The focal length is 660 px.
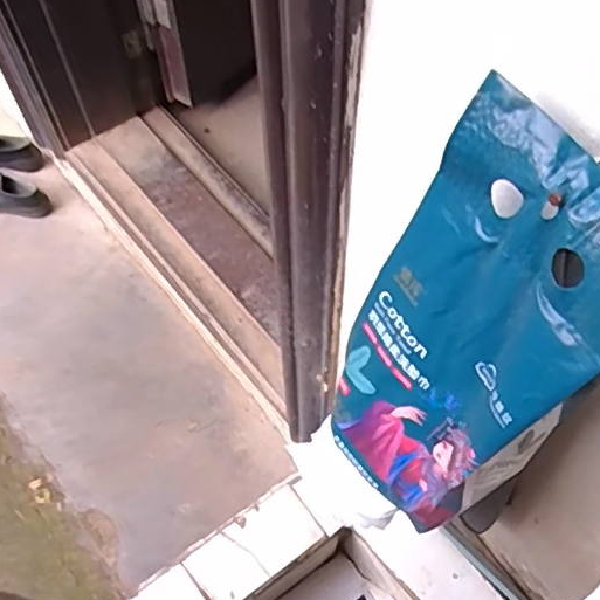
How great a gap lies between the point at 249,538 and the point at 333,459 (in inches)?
5.19

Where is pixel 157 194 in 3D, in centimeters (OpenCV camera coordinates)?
(-31.1, -22.7, 148.2)

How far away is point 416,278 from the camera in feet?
1.302

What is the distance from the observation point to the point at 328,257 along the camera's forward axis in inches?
24.51

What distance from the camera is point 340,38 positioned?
430 millimetres

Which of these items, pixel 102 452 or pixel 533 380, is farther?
pixel 102 452

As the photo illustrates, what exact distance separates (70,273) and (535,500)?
1.248 meters

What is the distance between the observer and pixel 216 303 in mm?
1360

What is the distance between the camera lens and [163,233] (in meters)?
1.419

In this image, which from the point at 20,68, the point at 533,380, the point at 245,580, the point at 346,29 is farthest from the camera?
the point at 20,68

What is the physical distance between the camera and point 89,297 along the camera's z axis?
1.547 meters

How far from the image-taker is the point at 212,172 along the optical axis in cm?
151.1

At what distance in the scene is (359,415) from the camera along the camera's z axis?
0.474 m

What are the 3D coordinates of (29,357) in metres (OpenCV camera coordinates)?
(-0.586, 0.127, 1.451)

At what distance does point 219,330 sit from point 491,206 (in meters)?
1.059

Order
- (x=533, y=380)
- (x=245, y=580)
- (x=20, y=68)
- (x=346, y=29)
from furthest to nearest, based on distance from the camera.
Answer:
(x=20, y=68)
(x=245, y=580)
(x=346, y=29)
(x=533, y=380)

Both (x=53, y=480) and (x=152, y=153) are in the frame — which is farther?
(x=152, y=153)

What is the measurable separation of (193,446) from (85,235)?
23.20 inches

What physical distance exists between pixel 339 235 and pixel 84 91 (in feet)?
3.616

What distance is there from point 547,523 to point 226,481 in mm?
825

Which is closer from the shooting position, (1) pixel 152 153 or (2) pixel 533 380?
(2) pixel 533 380

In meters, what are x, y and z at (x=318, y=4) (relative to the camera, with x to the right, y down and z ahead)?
(0.012, -0.181, 0.422)

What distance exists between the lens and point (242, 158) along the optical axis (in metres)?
1.602
